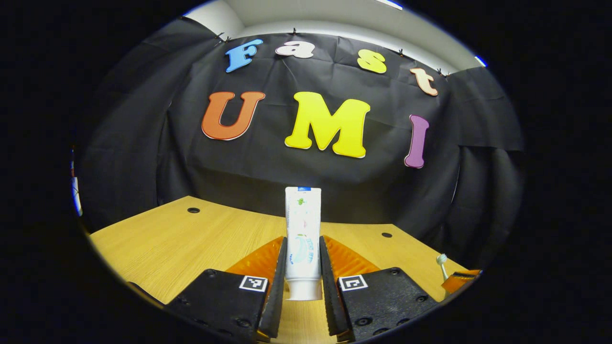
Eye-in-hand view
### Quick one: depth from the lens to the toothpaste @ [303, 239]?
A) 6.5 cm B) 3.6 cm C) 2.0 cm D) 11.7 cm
D

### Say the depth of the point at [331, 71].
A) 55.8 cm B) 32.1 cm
A

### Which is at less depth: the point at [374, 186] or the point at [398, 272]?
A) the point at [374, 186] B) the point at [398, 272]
B

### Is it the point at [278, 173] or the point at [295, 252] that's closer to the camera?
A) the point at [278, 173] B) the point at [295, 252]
B

